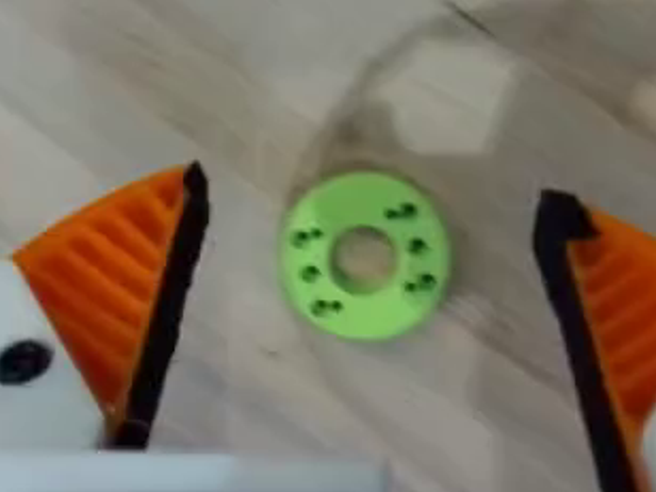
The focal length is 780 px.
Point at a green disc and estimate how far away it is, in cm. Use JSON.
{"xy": [361, 201], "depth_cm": 39.6}
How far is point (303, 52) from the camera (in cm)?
40.9
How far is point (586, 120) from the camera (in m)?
0.40
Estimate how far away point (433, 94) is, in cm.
40.4
